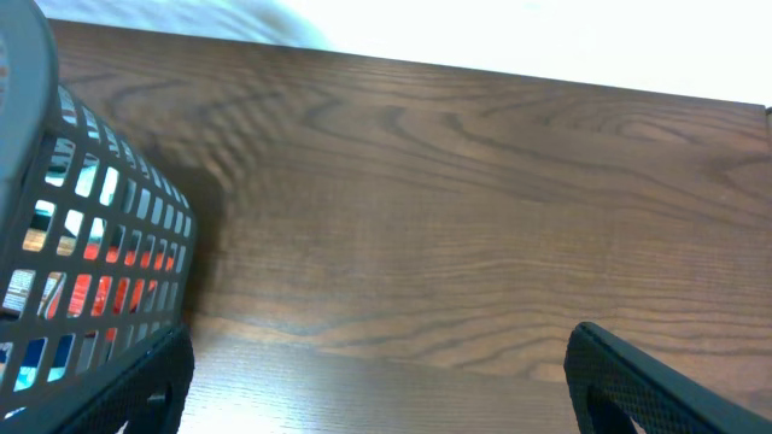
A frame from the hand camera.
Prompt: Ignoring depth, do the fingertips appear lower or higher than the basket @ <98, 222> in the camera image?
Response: lower

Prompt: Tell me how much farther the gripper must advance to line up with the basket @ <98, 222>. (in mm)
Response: 150 mm

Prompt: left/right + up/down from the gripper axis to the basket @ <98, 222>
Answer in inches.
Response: left: 7.2 in and down: 1.4 in

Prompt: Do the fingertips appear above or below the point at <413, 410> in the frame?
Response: above

